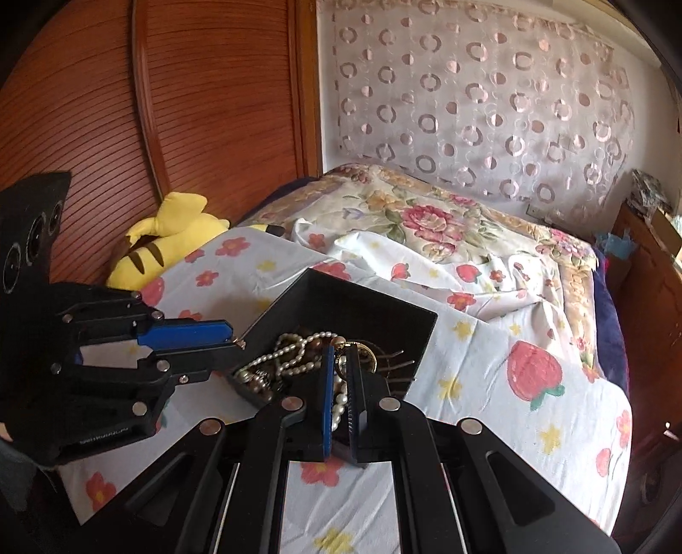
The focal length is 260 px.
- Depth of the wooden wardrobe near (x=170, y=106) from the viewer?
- 53.6 cm
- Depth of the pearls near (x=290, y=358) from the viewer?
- 21.5 cm
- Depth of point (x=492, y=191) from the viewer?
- 158.8 cm
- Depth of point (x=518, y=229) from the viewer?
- 93.2 cm
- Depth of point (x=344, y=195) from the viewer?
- 104.4 cm
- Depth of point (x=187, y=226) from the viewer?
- 59.9 cm
